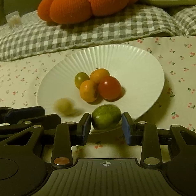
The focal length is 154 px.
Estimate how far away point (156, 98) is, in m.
0.187
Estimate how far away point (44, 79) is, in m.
0.271
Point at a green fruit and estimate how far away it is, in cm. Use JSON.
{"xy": [106, 116], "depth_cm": 13.4}
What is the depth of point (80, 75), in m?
0.270
